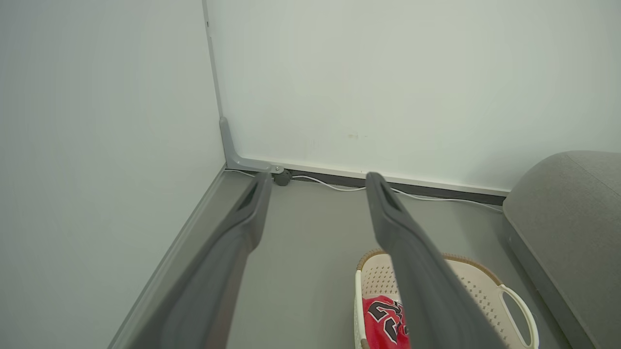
camera to the jersey at [383, 320] distance pls
Round it. Say it as you would aloud.
thirty-nine centimetres
From the jersey at [383, 320], how far is pixel [443, 138]? Round it. Say it as you would aloud.
fifty-two centimetres
Is pixel [61, 309] more distant from the camera than 12 centimetres?
yes
Given pixel [198, 224] and pixel [57, 31], return the one closer to the camera.
pixel [57, 31]
